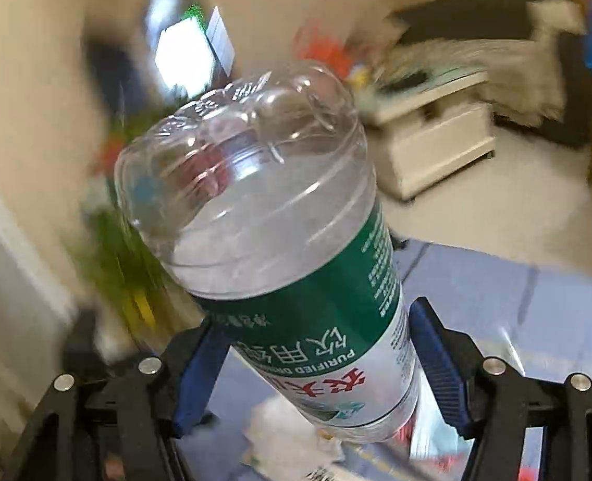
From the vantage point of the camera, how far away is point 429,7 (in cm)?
214.2

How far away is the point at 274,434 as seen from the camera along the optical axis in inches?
11.95

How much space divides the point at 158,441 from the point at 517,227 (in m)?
1.21

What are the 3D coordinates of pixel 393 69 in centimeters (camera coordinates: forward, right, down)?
(151.7, 52.5, -93.7)

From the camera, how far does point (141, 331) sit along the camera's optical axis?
79.2 centimetres

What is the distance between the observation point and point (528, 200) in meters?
1.00

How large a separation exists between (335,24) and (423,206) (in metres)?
2.71

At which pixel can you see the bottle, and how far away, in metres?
(297,260), 0.077 metres

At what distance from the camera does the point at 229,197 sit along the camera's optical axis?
0.242 ft

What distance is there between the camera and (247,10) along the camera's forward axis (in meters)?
2.65

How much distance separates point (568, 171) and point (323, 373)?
150.0cm

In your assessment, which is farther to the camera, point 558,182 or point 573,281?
point 558,182

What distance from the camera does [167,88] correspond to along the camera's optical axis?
291.8 cm

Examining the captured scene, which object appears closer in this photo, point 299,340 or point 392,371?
point 299,340

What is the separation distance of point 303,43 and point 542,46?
1366mm

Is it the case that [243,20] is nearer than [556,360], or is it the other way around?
[556,360]

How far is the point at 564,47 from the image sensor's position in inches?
31.41

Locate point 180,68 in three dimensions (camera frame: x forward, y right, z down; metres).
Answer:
(2.839, -1.244, -1.763)
